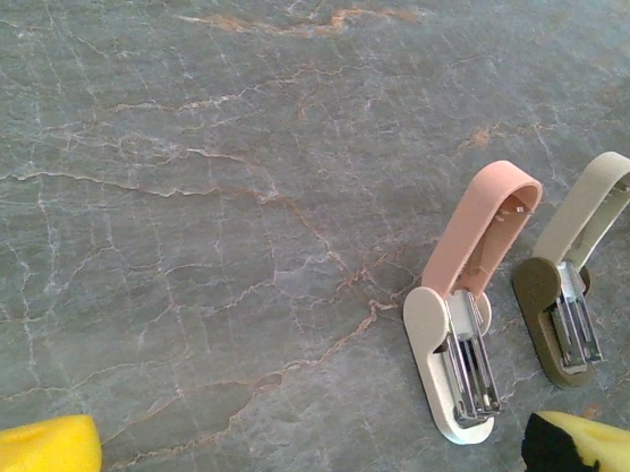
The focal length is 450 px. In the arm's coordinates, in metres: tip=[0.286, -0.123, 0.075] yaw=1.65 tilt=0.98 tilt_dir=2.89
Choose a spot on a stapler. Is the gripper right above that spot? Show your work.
Stapler: at (462, 328)
Spot straight below the gripper: (226, 457)
Gap right in the image ≈ 0.090 m
Gap up in the image ≈ 0.050 m
Image right, in the arm's axes = (cos(yaw), sin(yaw)) = (cos(1.65), sin(1.65)) = (-0.079, 0.997)
Image up, in the arm's axes = (-sin(yaw), cos(yaw)) = (-0.997, -0.079)
Move = gap right × image right + gap up × image up = 0.090 × (-0.079, 0.997) + 0.050 × (-0.997, -0.079) = (-0.057, 0.086) m
Goal = tip + move = (0.286, -0.123) + (-0.057, 0.086) = (0.229, -0.037) m
Length of the move = √((-0.057)² + 0.086²) = 0.103 m
Lined up (within 0.02 m)? 0.103 ≥ 0.02, so no
